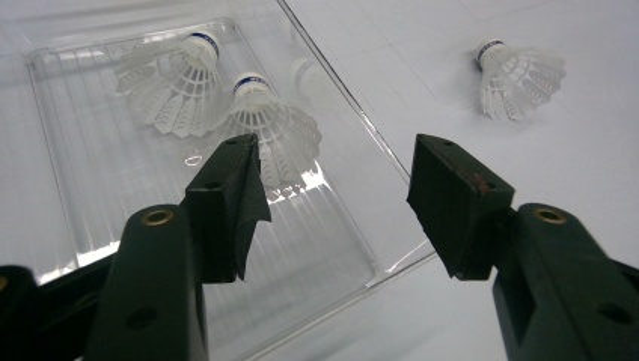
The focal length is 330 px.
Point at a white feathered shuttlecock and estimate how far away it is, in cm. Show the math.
Location: (525, 72)
Edge pixels: (484, 76), (556, 90)
Size in the image = sqrt((556 - 484)^2 + (90 - 76)^2) = 73 px
True size ≈ 5.9 cm
Distance = focal length * true size / size in the image = 330 * 5.9 / 73 = 26.7 cm
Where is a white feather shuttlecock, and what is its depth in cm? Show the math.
Location: (259, 115)
Edge pixels: (233, 105), (311, 169)
Size in the image = sqrt((311 - 233)^2 + (169 - 105)^2) = 101 px
True size ≈ 6.4 cm
Distance = focal length * true size / size in the image = 330 * 6.4 / 101 = 20.9 cm
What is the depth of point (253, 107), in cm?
21.1
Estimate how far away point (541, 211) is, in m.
0.077
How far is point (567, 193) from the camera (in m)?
0.259
